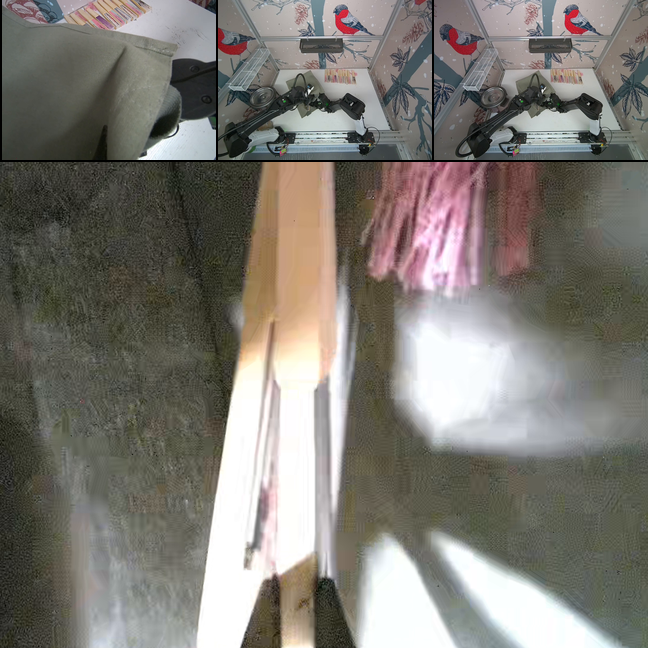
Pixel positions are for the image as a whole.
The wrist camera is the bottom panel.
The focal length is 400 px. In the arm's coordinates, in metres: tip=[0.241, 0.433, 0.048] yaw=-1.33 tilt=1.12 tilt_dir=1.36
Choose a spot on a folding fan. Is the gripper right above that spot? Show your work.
Folding fan: at (282, 389)
Going straight down, the gripper lands at: (400, 566)
Error right in the picture ~ 0.011 m (measured parallel to the ground, though from here the point appears left of the landing spot)
Error up in the picture ~ 0.048 m
Picture right, in the arm's axes = (cos(yaw), sin(yaw)) = (cos(-1.33), sin(-1.33)) = (0.238, -0.971)
Picture up, in the arm's axes = (-sin(yaw), cos(yaw)) = (0.971, 0.238)
Move = error right * picture right + error up * picture up = 0.011 * (0.238, -0.971) + 0.048 * (0.971, 0.238) = (0.049, 0.001) m
Goal = tip + move = (0.241, 0.433) + (0.049, 0.001) = (0.290, 0.434) m
Distance to move = sqrt(0.049**2 + 0.001**2) = 0.049 m
Lined up (within 0.02 m)? 0.049 >= 0.02, so no
